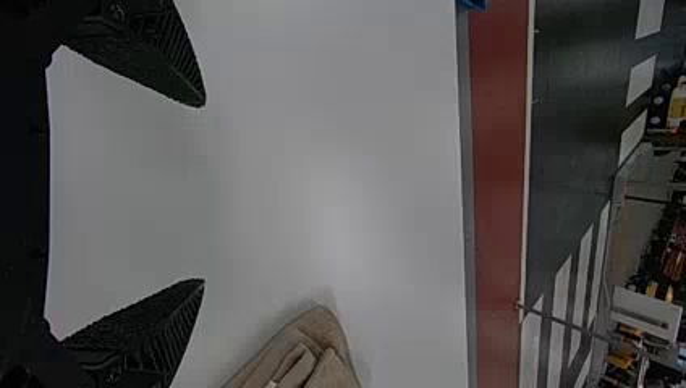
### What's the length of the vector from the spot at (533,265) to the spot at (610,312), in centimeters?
That's roughly 419.4 cm.

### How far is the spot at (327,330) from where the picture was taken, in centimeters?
It's about 36.6 cm away.

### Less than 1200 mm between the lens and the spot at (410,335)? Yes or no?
Yes.

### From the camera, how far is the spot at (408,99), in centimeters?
41.5 cm, roughly.

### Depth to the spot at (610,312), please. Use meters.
The camera is 6.030 m from the spot at (610,312).

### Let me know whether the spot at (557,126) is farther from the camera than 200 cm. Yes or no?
Yes.

